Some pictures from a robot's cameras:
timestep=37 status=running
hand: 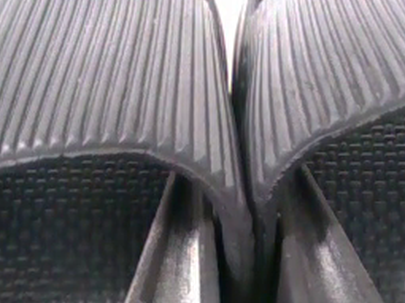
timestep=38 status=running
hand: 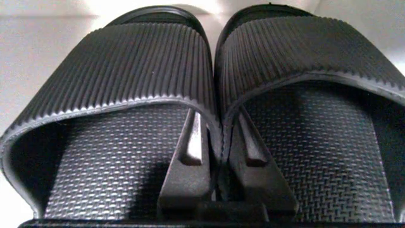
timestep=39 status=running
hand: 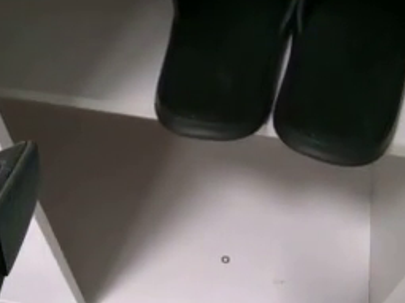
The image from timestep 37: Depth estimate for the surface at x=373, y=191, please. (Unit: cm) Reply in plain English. The picture puts the surface at x=373, y=191 at a depth of 11.8 cm.
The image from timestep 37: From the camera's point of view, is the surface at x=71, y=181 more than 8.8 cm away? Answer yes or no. yes
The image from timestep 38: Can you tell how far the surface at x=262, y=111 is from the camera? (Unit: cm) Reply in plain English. The range from the camera to the surface at x=262, y=111 is 12.8 cm.
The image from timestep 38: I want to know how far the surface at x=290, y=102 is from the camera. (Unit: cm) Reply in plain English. The picture puts the surface at x=290, y=102 at a depth of 12.8 cm.
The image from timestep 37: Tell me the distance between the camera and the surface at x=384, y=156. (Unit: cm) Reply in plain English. The surface at x=384, y=156 sits 12.2 cm from the camera.
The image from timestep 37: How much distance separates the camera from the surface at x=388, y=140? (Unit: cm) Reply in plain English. The distance from the camera to the surface at x=388, y=140 is 12.2 cm.
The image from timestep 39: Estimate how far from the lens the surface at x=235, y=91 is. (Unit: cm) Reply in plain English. The surface at x=235, y=91 has a depth from the camera of 35.0 cm.
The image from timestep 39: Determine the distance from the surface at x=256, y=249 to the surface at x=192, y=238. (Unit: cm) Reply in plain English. Going straight from the surface at x=256, y=249 to the surface at x=192, y=238 covers 6.7 cm.
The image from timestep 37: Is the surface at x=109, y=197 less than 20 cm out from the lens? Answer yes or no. yes
